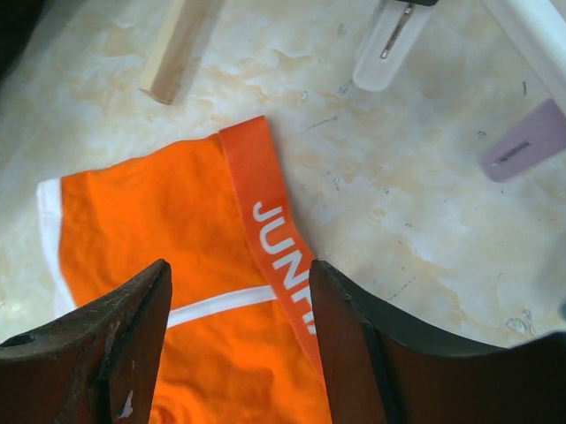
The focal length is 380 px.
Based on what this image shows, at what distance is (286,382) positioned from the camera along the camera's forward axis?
0.681 ft

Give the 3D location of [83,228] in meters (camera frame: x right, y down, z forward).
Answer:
(-0.140, 0.011, 0.257)

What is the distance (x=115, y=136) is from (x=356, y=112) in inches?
6.95

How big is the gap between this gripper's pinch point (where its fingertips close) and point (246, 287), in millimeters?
75

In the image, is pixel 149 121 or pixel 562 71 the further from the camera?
pixel 149 121

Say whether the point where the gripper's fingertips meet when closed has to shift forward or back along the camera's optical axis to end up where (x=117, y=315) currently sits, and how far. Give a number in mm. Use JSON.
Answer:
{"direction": "back", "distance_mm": 62}

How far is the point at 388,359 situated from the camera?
0.236 feet

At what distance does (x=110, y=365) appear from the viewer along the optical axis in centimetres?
7.8

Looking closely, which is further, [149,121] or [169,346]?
[149,121]

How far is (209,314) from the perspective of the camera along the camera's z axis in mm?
224

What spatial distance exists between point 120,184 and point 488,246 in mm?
220

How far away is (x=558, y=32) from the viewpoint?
3.92 inches

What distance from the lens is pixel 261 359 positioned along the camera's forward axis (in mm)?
213

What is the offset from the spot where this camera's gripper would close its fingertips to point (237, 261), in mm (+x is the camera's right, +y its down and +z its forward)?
(-11, 7, 74)

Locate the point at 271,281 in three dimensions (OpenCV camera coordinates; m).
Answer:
(-0.007, 0.039, 0.215)

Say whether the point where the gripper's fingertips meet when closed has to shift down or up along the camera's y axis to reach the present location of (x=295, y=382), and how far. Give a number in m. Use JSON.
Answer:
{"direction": "down", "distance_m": 0.070}

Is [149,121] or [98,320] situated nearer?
[98,320]

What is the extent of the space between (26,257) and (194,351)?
0.17 meters

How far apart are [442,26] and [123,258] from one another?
23.9cm

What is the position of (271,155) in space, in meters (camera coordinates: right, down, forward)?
(-0.007, -0.034, 0.229)

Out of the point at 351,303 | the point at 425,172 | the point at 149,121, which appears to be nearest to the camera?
the point at 351,303

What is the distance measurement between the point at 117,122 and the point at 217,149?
4.20 inches

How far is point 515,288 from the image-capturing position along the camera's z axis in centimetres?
19.1

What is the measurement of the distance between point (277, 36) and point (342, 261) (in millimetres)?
152

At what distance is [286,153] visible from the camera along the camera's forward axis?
236 millimetres

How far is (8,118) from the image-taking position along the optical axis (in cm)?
31.8

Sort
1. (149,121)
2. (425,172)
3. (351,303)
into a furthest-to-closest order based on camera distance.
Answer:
(149,121) → (425,172) → (351,303)
